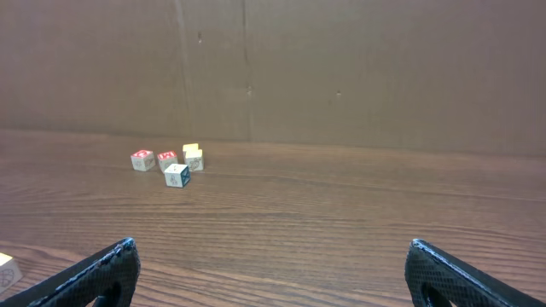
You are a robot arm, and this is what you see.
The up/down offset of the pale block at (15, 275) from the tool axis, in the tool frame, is 18 cm down.
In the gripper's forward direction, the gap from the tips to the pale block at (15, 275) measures 15 cm.
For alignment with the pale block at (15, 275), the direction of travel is left.
